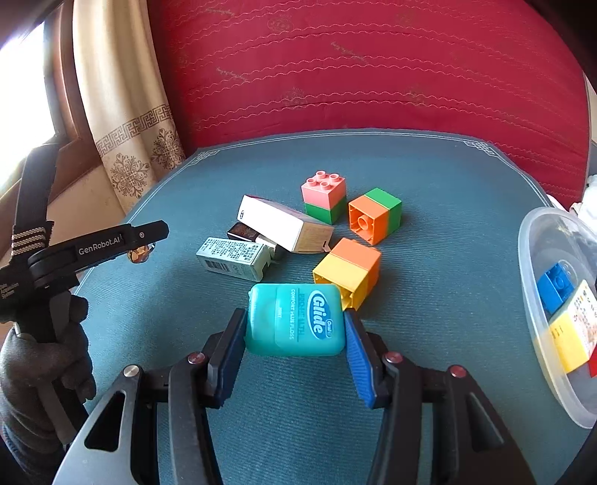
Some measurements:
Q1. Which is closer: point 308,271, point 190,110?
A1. Point 308,271.

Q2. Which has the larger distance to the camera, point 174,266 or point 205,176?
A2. Point 205,176.

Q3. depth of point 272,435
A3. 0.104 metres.

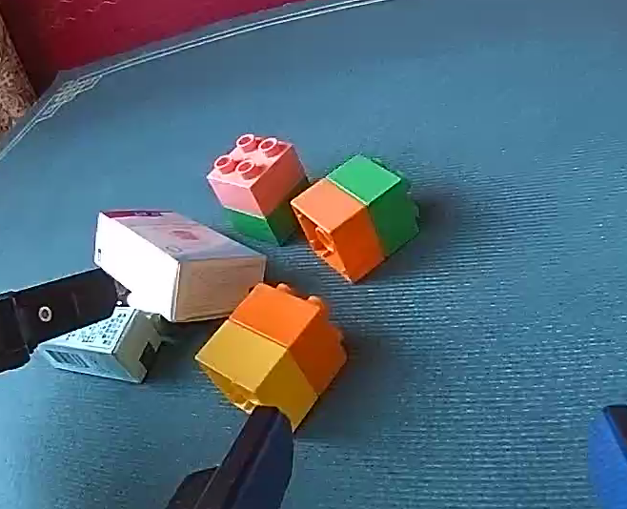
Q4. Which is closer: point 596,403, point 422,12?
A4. Point 596,403.

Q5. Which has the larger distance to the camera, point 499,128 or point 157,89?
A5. Point 157,89.

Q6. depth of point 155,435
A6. 0.224 metres.

